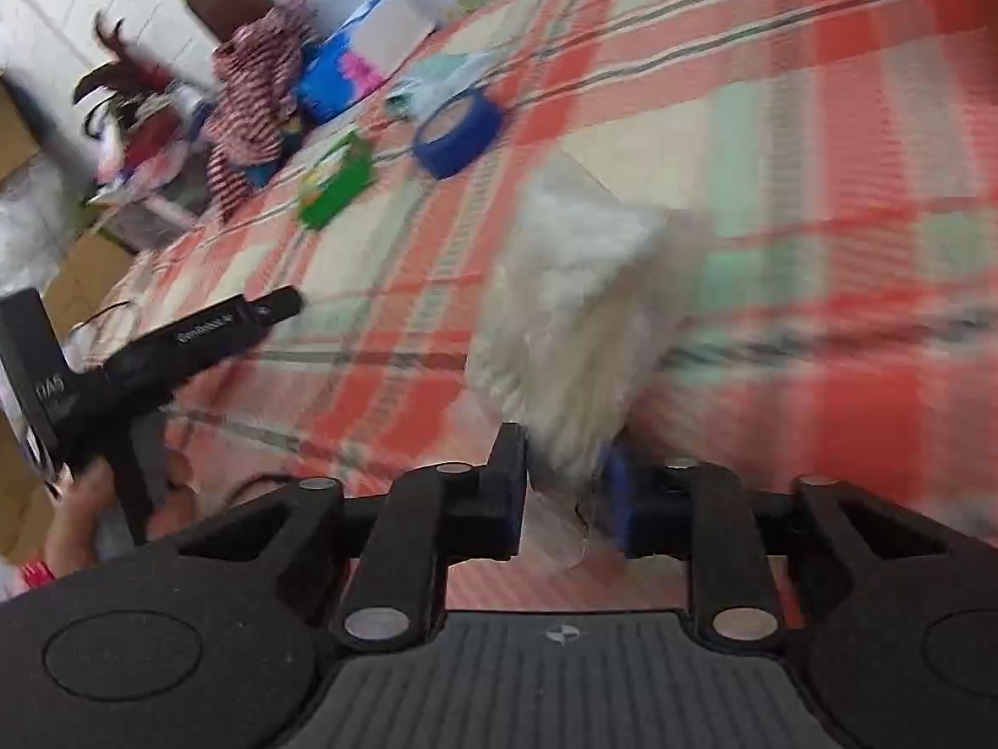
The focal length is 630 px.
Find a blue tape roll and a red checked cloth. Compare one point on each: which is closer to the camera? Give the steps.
Blue tape roll: at (455, 135), depth ≈ 32.0 cm
Red checked cloth: at (258, 67), depth ≈ 56.4 cm
Depths: 32.0 < 56.4
Answer: blue tape roll
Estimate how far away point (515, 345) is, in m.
0.136
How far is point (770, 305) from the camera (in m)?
0.163
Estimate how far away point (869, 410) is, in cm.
12.8
